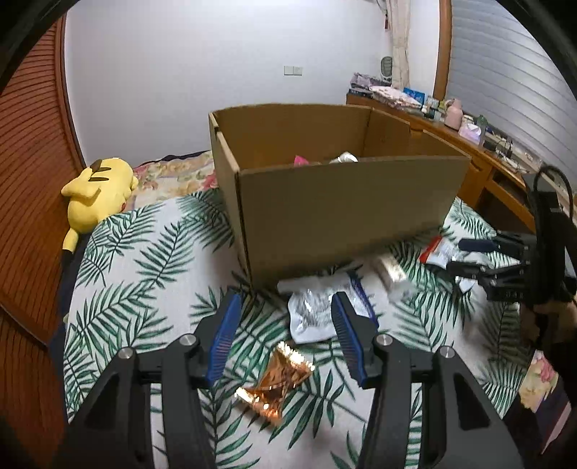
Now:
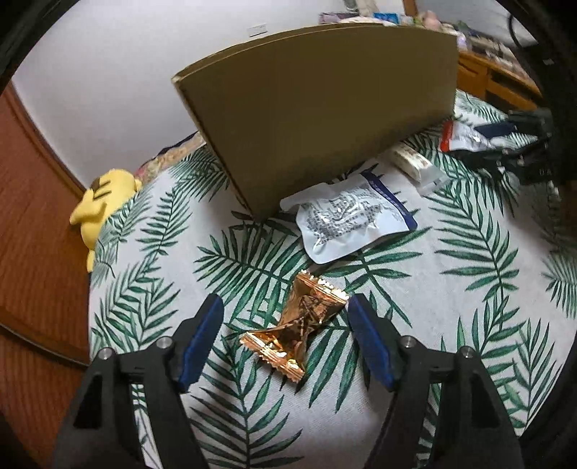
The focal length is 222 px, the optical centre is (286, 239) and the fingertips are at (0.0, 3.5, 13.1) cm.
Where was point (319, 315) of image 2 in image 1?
[294, 382]
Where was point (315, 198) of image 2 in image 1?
[306, 288]
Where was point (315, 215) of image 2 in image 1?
[303, 304]
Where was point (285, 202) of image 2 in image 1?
[282, 284]
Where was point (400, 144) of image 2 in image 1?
[387, 251]
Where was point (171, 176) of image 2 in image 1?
[178, 207]
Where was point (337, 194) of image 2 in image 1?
[324, 288]
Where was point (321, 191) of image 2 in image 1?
[311, 283]
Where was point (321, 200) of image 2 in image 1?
[311, 291]
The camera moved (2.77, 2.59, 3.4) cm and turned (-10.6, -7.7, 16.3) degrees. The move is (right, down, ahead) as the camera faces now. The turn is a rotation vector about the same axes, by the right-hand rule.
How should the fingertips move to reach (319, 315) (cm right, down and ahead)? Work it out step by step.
Match in image 1: (294, 382)
Lens distortion: too large to triangulate
Depth by eye ≈ 11.3 cm
Right of the camera ≈ 1.8 cm
Down from the camera ≈ 4.1 cm
Offset = (right, down, depth) - fingertips = (1.8, 4.1, 11.3) - (0.0, 3.5, 13.1) = (1.8, 0.6, -1.8) cm
Between the fingers? yes
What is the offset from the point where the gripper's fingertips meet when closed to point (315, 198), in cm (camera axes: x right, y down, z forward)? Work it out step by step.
Match in image 1: (306, 288)
Lens distortion: small
Corrected for the turn = (306, 288) rotated by (10.6, 7.7, -16.3) degrees = (343, 236)
Parallax in y = 236 - 198 = 38 px
Pixels from centre = 236 - 239 = -3 px
Depth = (focal length × move down - pixels from centre × move ahead) / parallax = (222 × 2.59 - (-3) × 3.4) / 38 = (574.98 - (-10.2)) / 38 = 585.18 / 38 = 15.4 cm
Right of the camera = (x - centre x) × depth / focal length = (315 - 286) × 15.4 / 222 = 2.0 cm
Down from the camera = (y - centre y) × depth / focal length = (198 - 239) × 15.4 / 222 = -2.8 cm
Offset = (right, down, depth) - fingertips = (2.0, -2.8, 15.4) - (0.0, 3.5, 13.1) = (2.0, -6.3, 2.3) cm
Between the fingers? no
